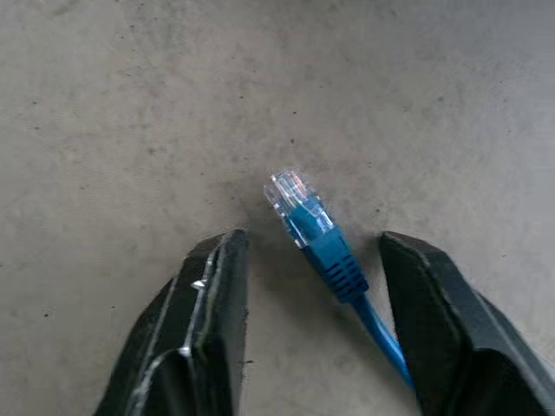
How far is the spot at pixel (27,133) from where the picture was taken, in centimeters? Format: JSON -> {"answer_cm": 10.3}
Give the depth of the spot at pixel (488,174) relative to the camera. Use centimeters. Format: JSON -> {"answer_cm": 11.0}
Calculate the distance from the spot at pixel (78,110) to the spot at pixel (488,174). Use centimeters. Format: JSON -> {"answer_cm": 13.2}
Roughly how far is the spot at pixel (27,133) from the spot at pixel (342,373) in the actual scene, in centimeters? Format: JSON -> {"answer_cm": 11.9}
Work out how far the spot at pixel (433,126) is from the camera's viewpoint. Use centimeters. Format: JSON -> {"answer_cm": 11.1}
